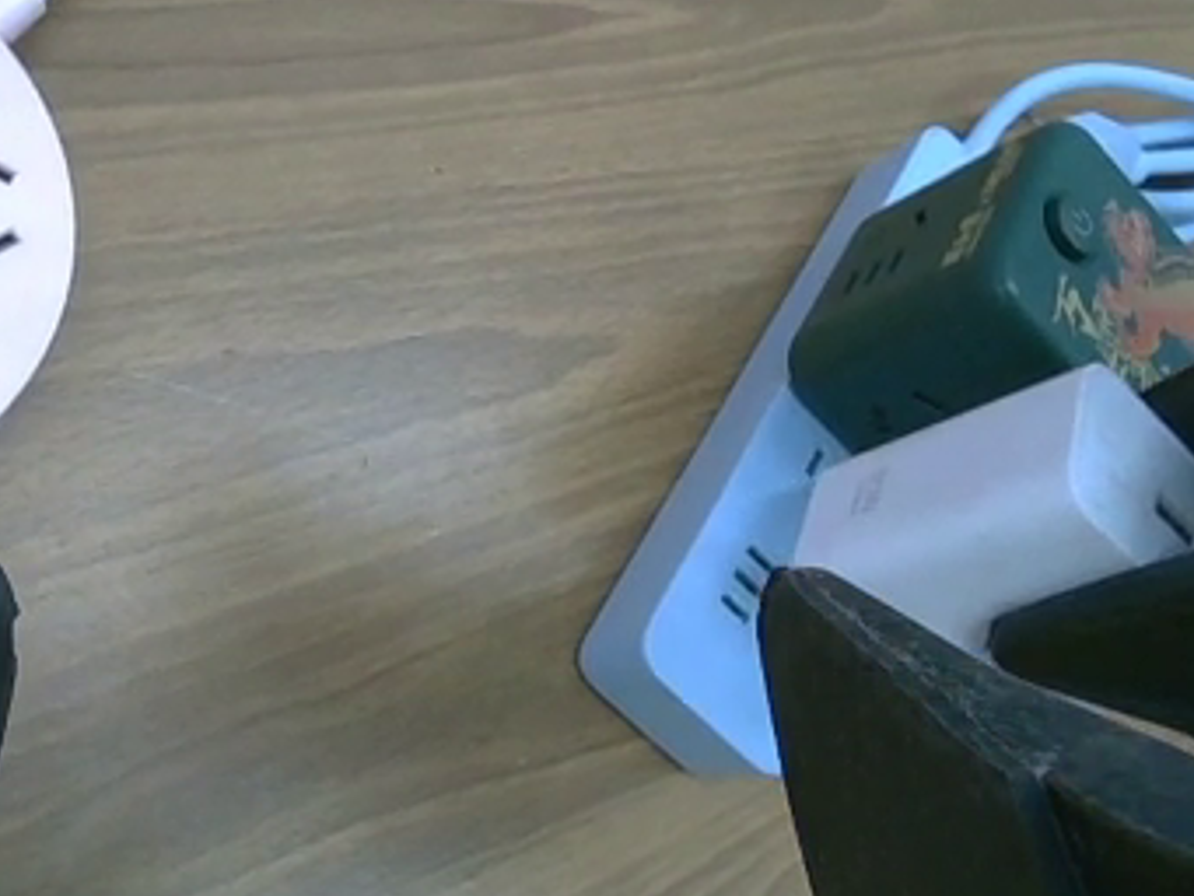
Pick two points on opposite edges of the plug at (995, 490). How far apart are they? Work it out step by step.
Actual size ≈ 3.3 cm
Endpoints: (961, 416), (1046, 597)
Size in the image = sqrt((1046 - 961)^2 + (597 - 416)^2) = 200 px
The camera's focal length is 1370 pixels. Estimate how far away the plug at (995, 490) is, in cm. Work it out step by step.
Depth = focal length * actual size / size in the image = 1370 * 3.3 / 200 = 22.6 cm
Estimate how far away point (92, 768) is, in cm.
23.4
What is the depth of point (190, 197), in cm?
27.0
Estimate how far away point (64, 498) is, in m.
0.243
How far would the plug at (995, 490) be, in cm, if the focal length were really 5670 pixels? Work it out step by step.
Depth = focal length * actual size / size in the image = 5670 * 3.3 / 200 = 93.6 cm
